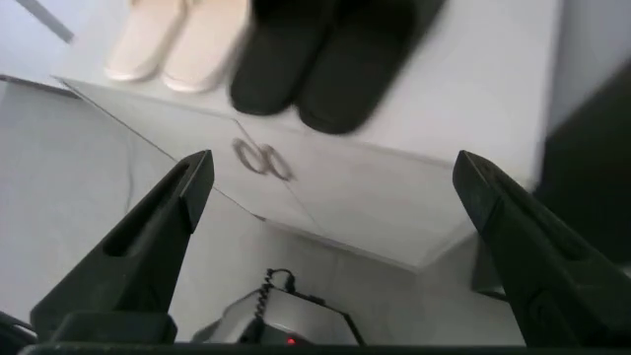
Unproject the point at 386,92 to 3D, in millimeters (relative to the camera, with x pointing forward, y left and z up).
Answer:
(387, -88, 102)

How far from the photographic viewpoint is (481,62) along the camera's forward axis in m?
0.374

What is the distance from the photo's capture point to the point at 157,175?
127.4 cm

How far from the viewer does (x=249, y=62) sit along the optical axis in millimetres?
410

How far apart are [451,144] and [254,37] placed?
0.925 ft

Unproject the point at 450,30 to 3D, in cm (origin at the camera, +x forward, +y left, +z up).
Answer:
(39.8, -16.9, 18.2)

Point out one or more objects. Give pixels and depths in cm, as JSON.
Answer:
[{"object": "black slippers", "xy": [315, 59], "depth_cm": 40.1}]

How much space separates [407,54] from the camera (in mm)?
397

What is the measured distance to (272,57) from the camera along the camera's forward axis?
1.328ft

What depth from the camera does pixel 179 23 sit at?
45.3cm

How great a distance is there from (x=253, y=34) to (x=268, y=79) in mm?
83

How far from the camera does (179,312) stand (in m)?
1.090

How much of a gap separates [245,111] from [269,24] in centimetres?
13.3

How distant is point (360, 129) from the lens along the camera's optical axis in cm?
37.3
